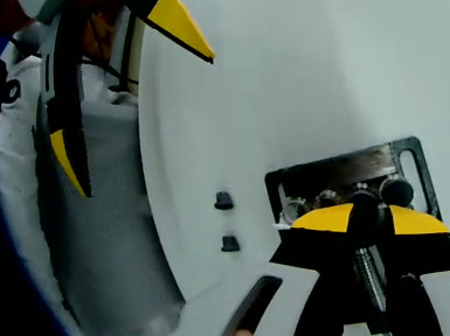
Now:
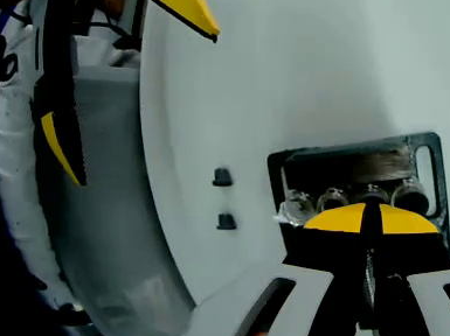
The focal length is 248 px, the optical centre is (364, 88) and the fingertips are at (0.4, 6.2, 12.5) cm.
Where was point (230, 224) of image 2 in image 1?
[234, 246]
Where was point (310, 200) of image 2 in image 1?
[305, 204]
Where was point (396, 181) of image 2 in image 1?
[382, 177]
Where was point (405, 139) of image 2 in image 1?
[387, 144]
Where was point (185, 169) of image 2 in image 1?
[185, 197]
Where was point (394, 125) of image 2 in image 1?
[376, 133]
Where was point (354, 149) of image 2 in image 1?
[342, 157]
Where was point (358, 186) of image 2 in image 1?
[347, 186]
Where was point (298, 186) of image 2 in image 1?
[295, 194]
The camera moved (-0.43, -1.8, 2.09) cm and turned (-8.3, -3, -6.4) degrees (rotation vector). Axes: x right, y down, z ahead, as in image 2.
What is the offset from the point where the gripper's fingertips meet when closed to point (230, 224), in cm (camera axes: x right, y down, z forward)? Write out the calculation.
In image 1: (234, 246)
Lens distortion: too large to triangulate
Estimated depth: about 17.5 cm
Right of the camera: about -12.1 cm
Down from the camera: about 12.3 cm
Offset = (right, down, depth) - fingertips = (-12.1, 12.3, 17.5) - (0.4, 6.2, 12.5) = (-12.5, 6.1, 5.0) cm
Is that point where the fingertips would close? no
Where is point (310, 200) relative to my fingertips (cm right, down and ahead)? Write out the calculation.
In image 1: (305, 204)
Lens distortion: significant, but it mostly cancels in the depth
Without the rotation = (305, 204) rotated by (8.3, 3, 6.4) degrees = (311, 156)
Parallax in y = 156 - 200 = -44 px
Pixels from centre = 156 - 88 = 68 px
Depth = (focal length * move down - pixels from centre * move ahead) / parallax = (248 * (-1.8) - 68 * 2.09) / (-44) = (-446.4 - 142.12) / (-44) = -588.52 / (-44) = 13.4 cm
Right of the camera: about -3.2 cm
Down from the camera: about 6.6 cm
Offset = (right, down, depth) - fingertips = (-3.2, 6.6, 13.4) - (0.4, 6.2, 12.5) = (-3.6, 0.4, 0.9) cm
Is that point where the fingertips would close? maybe
